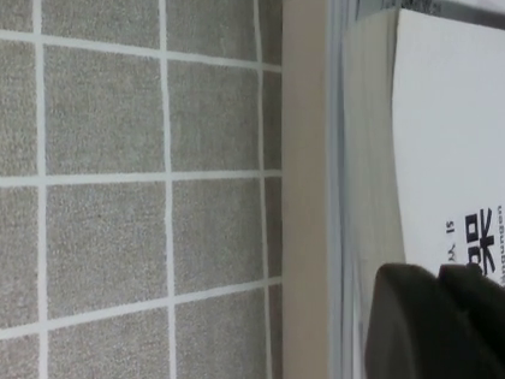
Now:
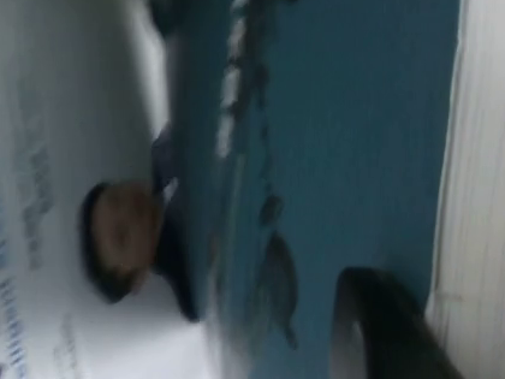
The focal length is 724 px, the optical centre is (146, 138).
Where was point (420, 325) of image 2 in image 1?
on the gripper
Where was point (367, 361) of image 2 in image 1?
on the gripper
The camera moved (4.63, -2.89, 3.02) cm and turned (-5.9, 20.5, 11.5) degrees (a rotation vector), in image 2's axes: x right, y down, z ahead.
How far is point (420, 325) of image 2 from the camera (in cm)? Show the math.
Same point in image 1: it moves with the camera, so can't triangulate
Depth ≈ 9.1 cm
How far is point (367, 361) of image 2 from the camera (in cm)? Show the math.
Same point in image 1: it moves with the camera, so can't triangulate
Depth ≈ 8.3 cm
